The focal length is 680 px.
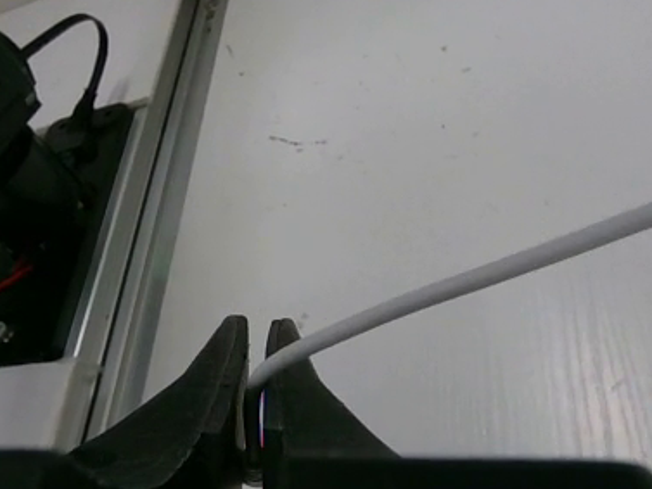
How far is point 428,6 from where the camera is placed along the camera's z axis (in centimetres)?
43.3

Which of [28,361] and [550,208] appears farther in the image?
[28,361]

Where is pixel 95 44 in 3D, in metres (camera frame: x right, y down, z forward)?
(-0.188, -0.164, 0.543)

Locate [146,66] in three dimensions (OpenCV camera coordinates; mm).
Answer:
(-133, -132, 495)

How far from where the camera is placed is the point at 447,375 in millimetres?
286

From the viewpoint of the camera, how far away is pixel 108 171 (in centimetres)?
43.3

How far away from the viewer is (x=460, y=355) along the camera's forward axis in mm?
289

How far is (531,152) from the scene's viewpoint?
1.110 ft

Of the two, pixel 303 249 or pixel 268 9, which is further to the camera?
pixel 268 9

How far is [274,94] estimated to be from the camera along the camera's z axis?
1.429ft

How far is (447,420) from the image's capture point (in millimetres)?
275

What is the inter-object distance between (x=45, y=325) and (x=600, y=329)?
285 mm

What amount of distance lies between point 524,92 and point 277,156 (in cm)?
14.1

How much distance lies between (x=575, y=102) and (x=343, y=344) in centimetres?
16.9

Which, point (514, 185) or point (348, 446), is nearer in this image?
point (348, 446)

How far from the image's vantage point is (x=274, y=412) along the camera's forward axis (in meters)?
0.090

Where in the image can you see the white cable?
[552, 247]

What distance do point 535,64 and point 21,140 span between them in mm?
284
